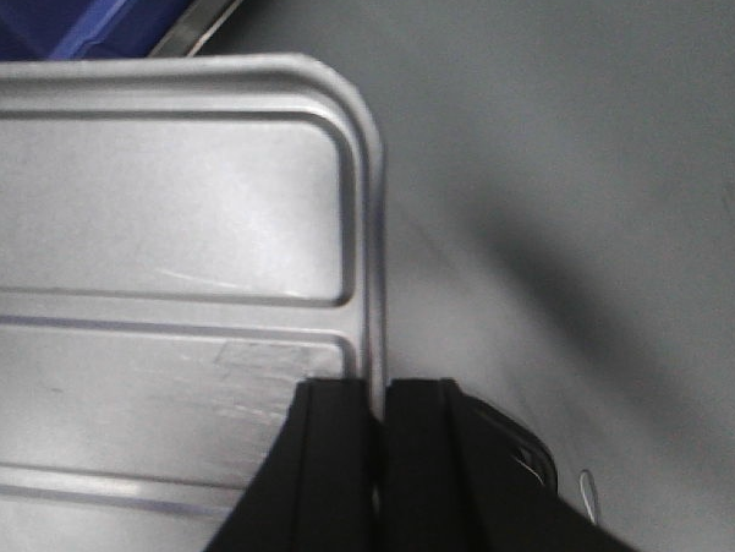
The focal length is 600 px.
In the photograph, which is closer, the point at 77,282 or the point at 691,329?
the point at 77,282

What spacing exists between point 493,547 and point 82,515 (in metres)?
0.120

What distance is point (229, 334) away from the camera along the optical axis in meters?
0.139

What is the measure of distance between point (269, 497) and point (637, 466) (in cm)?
98.1

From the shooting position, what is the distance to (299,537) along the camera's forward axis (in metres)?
0.072

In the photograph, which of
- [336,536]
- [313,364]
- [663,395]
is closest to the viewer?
[336,536]

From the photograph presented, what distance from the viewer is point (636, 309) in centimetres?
92.2

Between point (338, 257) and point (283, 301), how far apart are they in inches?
0.71

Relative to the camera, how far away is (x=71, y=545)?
0.149m

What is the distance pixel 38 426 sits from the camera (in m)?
0.148

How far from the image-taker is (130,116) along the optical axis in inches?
5.05

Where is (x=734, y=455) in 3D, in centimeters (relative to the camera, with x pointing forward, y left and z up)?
(91.3, -54.6, -26.8)

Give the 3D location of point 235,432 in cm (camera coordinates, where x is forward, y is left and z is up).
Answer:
(14.0, 3.0, -3.6)

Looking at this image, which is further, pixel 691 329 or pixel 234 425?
pixel 691 329

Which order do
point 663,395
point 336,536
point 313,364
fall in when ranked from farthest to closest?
point 663,395 > point 313,364 > point 336,536

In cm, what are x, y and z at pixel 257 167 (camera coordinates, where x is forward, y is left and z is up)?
(13.0, 2.4, 2.4)

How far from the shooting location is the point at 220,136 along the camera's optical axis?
0.129m

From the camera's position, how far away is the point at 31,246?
14.0 centimetres

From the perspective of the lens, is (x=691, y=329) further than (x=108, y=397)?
Yes

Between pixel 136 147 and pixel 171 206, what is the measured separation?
0.015 metres

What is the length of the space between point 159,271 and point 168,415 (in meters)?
0.034

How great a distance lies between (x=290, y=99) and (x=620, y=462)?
0.958 meters

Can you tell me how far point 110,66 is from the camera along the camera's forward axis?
11.5 centimetres
